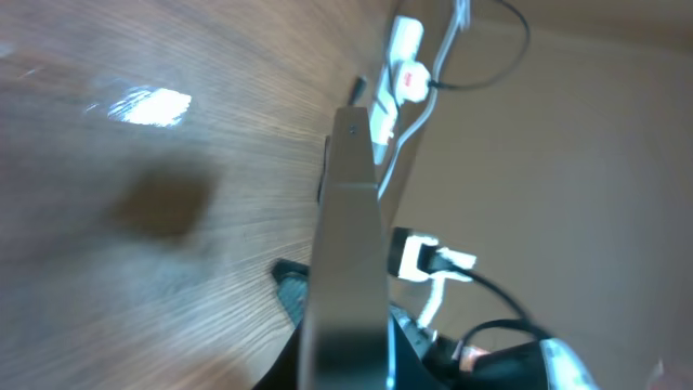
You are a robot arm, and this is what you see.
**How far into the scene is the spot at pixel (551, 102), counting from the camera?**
790 mm.

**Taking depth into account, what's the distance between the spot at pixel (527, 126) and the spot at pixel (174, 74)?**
804 mm.

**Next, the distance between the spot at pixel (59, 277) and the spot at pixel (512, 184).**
841 mm.

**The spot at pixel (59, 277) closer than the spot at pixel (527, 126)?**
Yes.

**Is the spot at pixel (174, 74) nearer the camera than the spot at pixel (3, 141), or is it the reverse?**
The spot at pixel (3, 141).

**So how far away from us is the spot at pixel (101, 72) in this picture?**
159 mm.

